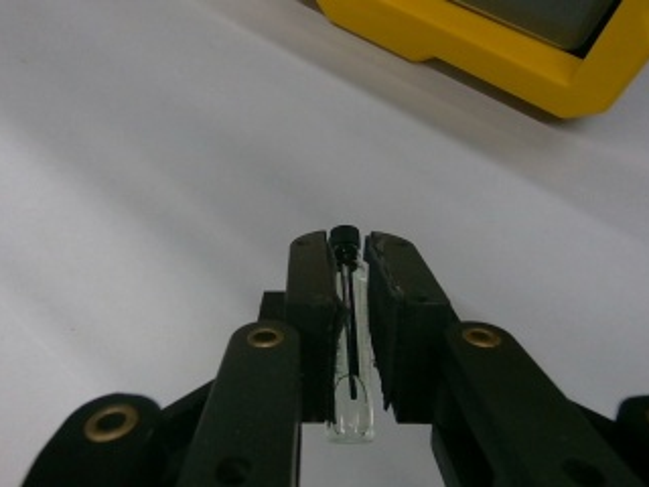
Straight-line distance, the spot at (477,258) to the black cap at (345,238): 7.3 cm.
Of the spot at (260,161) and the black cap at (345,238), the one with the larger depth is the spot at (260,161).
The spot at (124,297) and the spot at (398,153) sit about 12.0 cm from each other.
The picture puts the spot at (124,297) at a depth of 15.6 cm.
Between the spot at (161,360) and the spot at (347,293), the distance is 8.4 cm.
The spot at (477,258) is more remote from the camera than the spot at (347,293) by 6.8 cm.
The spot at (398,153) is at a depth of 18.2 cm.
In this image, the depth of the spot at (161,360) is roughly 14.6 cm.
